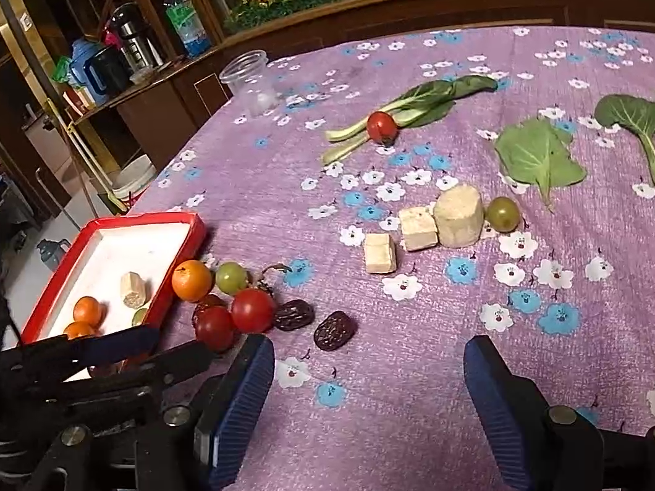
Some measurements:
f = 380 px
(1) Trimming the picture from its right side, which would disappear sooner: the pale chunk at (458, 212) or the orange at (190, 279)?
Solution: the pale chunk
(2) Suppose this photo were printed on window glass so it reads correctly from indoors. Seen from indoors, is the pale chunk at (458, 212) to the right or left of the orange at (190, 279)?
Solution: right
